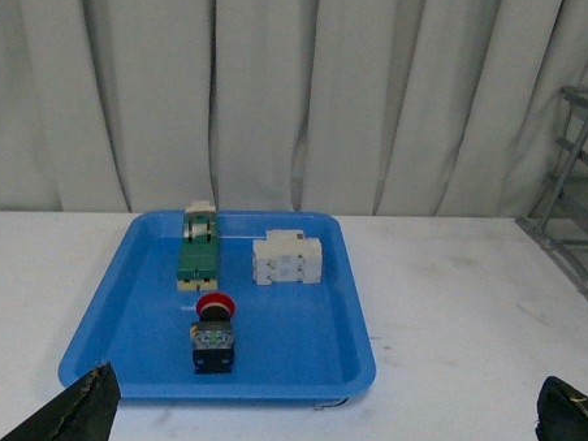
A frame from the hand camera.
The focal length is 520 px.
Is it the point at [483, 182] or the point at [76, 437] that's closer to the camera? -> point at [76, 437]
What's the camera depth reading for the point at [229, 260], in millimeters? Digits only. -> 635
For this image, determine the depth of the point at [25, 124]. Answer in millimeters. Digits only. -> 664
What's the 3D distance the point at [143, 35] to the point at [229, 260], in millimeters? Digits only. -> 278
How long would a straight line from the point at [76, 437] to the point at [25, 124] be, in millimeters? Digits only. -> 681
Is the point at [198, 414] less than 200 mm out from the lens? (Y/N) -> N
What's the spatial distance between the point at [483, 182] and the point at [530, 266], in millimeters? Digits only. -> 129
